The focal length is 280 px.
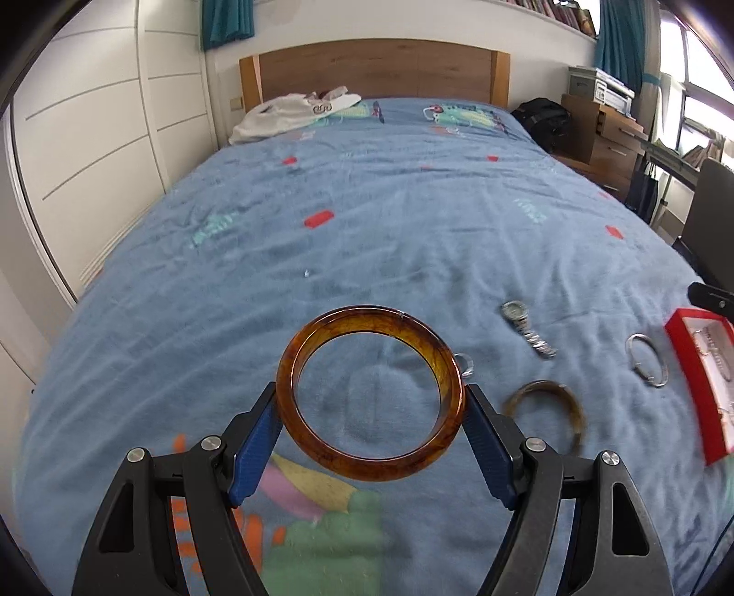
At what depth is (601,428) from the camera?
15.9cm

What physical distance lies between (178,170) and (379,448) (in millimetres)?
1546

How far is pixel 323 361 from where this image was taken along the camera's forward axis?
217 mm

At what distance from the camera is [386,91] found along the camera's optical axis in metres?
1.210

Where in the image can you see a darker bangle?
[546, 394]

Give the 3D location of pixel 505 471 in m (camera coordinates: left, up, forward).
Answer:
(-0.038, -0.045, 0.065)

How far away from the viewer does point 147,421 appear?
6.93 inches

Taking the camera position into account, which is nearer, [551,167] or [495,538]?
[495,538]

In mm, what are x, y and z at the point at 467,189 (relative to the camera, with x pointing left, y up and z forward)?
(-171, 222, 456)

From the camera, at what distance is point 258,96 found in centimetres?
118.5

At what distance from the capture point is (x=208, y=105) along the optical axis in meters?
1.184

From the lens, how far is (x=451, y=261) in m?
0.298

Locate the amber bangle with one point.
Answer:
(370,321)

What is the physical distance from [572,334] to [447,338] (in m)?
0.131

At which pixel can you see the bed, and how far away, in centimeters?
(413, 220), 36.4 centimeters

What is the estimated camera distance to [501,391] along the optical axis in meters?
0.195

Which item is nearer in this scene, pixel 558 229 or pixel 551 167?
pixel 558 229

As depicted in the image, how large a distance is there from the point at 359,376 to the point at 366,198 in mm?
309

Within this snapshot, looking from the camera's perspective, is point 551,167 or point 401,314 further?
point 551,167

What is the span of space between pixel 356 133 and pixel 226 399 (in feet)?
3.079
